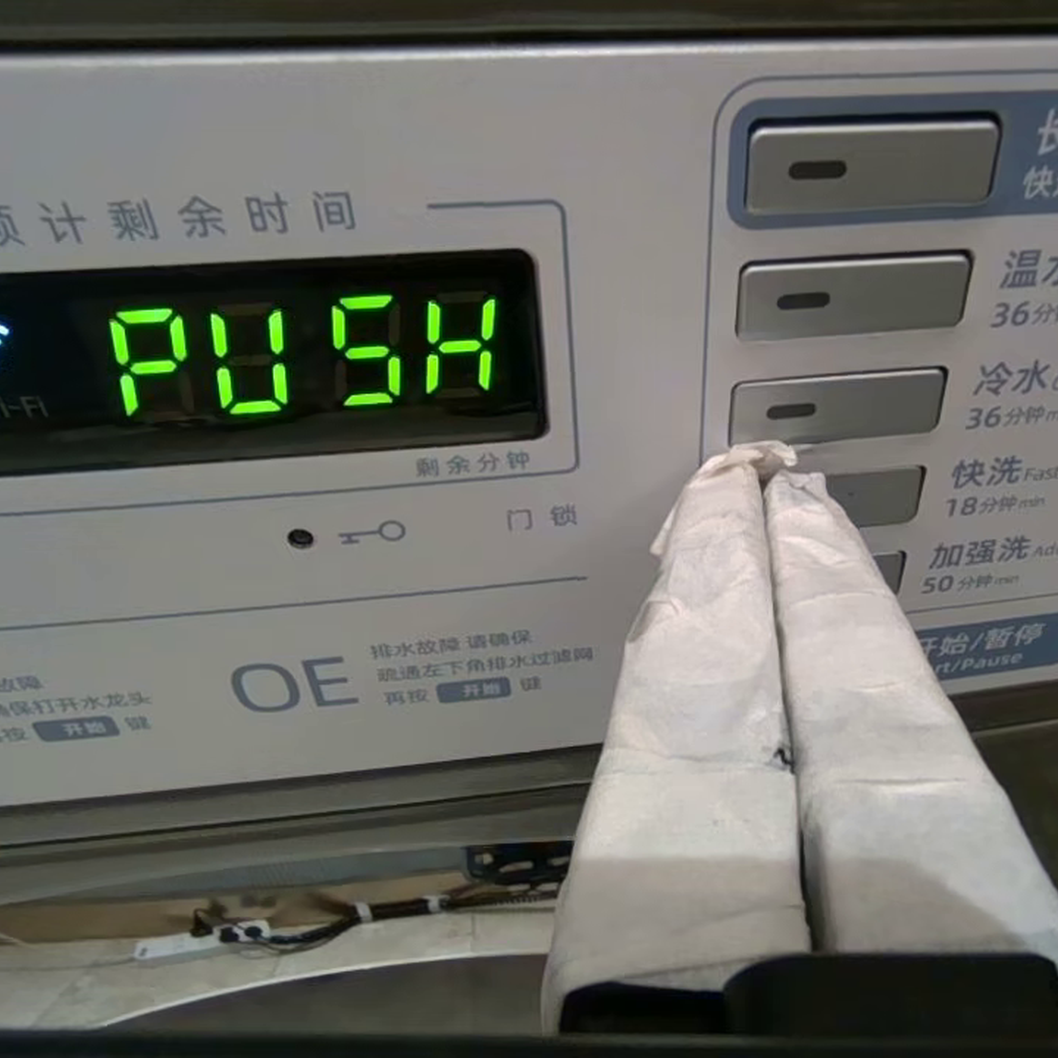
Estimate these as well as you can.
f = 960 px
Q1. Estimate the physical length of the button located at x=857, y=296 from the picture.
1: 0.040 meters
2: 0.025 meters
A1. 2

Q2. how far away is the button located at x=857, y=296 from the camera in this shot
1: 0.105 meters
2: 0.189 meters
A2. 1

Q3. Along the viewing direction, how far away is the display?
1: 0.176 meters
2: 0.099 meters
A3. 2

